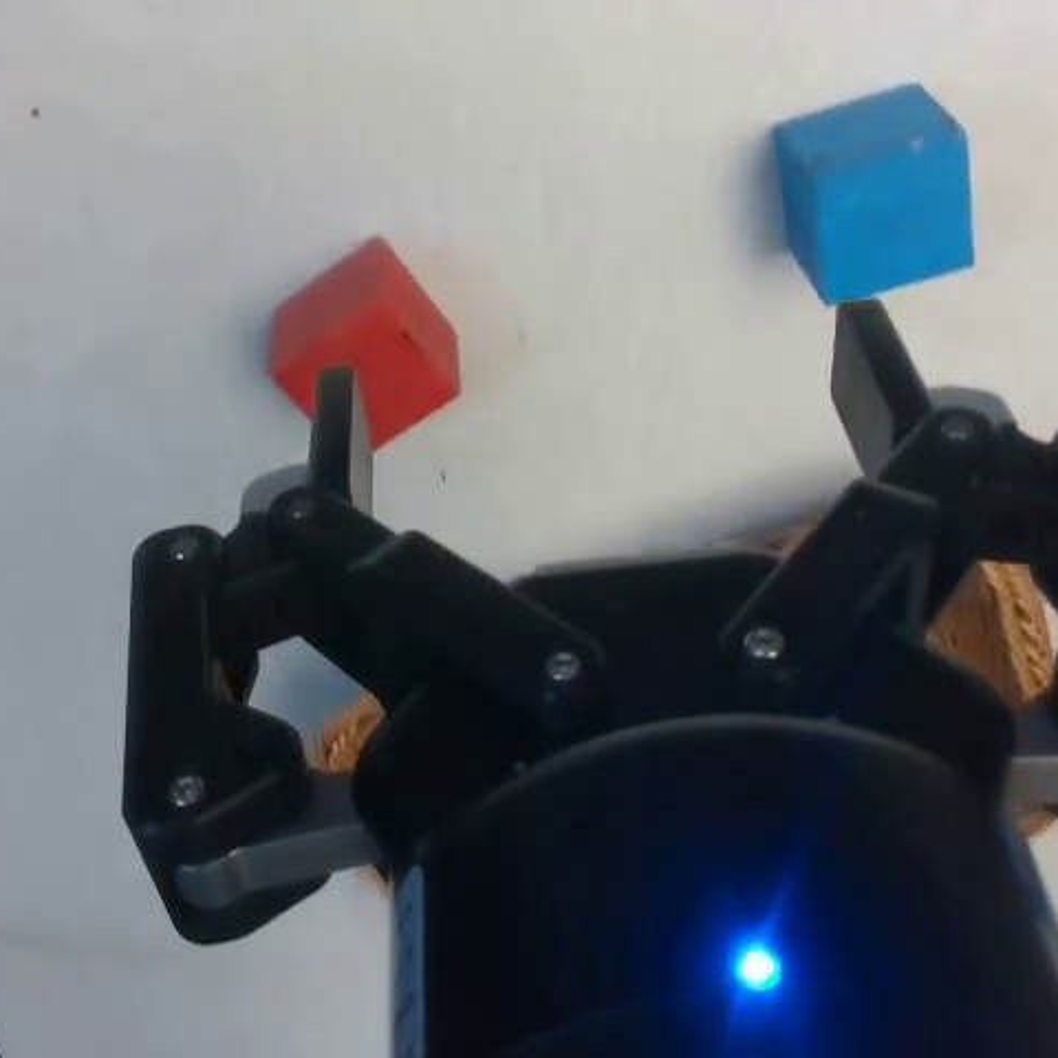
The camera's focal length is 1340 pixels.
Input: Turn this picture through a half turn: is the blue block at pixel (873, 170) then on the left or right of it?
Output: Left.
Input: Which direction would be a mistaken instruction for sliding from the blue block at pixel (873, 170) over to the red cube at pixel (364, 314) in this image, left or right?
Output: Right.
